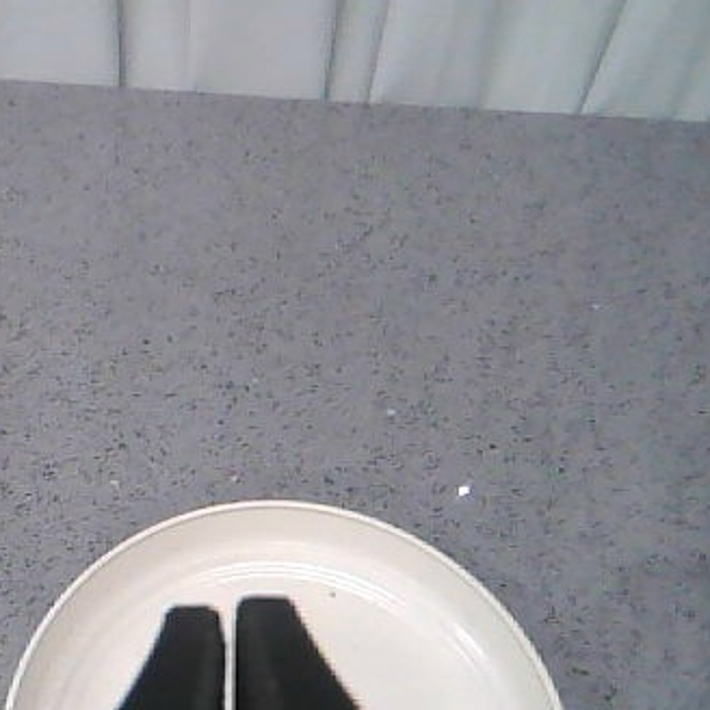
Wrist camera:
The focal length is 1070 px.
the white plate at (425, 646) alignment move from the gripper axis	8.0cm to the right, then 16.6cm down
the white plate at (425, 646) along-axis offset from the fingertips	24.7cm
